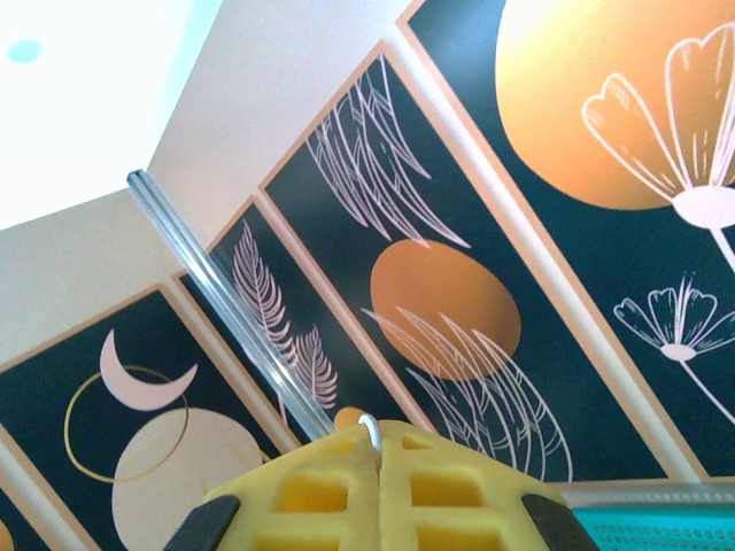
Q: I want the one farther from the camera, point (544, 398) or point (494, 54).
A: point (544, 398)
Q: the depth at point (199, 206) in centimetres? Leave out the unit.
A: 85.1
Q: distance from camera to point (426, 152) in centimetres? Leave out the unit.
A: 53.3
